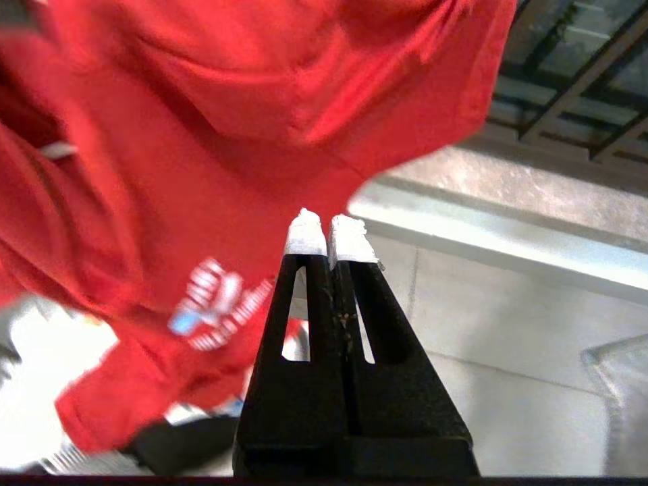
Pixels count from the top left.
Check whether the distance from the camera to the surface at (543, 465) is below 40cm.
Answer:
No
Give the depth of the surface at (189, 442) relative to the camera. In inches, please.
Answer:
20.6in
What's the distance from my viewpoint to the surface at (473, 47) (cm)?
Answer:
21.0cm
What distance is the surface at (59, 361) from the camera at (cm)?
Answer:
51.2cm
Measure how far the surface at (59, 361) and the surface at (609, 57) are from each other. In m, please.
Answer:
0.826m
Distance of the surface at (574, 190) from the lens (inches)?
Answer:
29.0in
